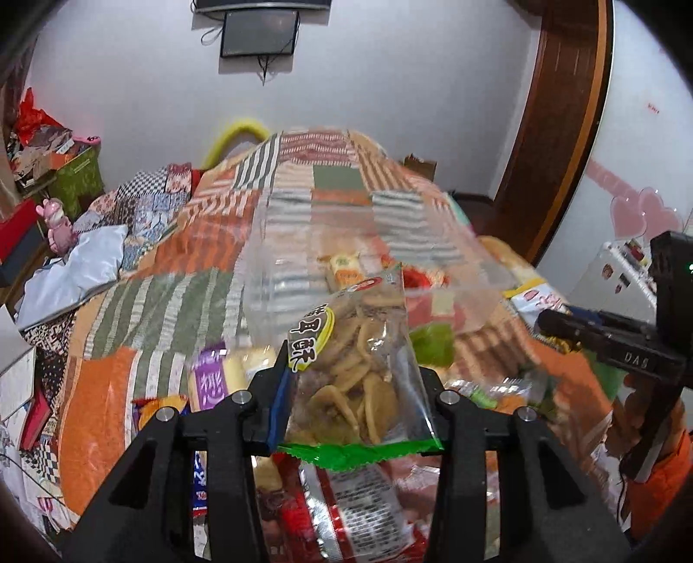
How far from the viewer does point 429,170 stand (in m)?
1.48

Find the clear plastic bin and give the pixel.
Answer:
(277,277)

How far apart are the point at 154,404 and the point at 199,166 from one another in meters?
1.62

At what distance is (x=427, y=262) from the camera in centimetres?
37.5

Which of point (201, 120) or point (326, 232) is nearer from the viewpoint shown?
point (326, 232)

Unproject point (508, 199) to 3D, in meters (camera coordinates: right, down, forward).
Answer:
(1.414, -0.705, 1.958)

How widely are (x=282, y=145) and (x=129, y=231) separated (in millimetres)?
611

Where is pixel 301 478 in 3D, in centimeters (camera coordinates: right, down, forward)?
(-2.8, 11.9, 12.5)

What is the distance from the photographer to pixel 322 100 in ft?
4.29

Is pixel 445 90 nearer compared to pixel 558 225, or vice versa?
pixel 558 225

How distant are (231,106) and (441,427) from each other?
5.399 ft

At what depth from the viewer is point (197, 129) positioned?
3.855 ft

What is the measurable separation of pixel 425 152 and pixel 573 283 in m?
1.35

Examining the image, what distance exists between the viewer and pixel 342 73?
1212 mm

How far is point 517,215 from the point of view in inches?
73.61

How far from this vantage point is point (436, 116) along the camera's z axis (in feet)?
5.10

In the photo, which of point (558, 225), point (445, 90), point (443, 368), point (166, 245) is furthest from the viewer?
point (445, 90)

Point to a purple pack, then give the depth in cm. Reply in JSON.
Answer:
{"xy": [208, 381], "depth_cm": 14.6}

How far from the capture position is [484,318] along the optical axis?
0.877ft
